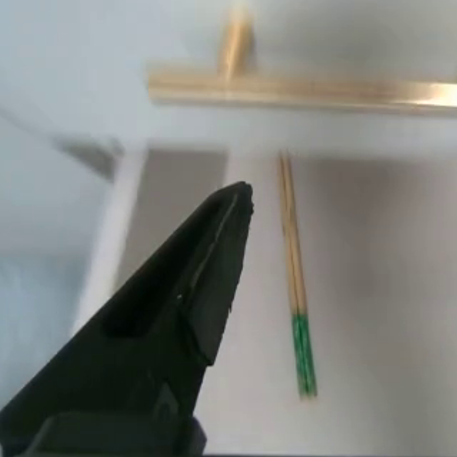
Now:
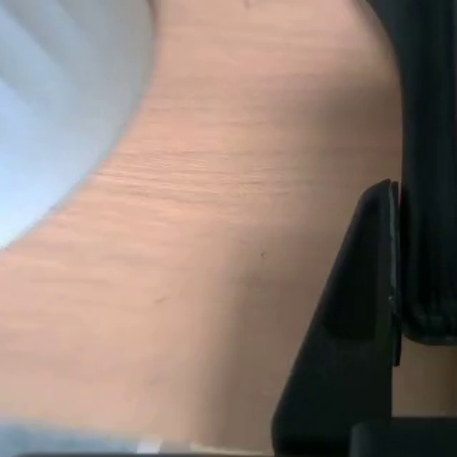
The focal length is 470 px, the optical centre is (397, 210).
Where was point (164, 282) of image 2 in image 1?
out of view
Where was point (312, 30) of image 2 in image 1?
out of view
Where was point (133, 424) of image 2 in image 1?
out of view
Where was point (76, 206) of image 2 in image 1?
out of view
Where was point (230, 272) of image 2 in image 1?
out of view
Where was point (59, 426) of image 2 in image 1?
out of view
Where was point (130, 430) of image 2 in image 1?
out of view
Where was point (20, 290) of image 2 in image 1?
out of view
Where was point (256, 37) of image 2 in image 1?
out of view
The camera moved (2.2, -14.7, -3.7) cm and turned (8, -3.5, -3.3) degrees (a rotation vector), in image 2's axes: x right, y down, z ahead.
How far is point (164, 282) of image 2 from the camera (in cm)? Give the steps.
Match in image 1: out of view, so can't triangulate
Estimated depth ~ 13.5 cm
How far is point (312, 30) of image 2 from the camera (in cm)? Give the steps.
Match in image 1: out of view, so can't triangulate
Estimated depth ~ 17.8 cm
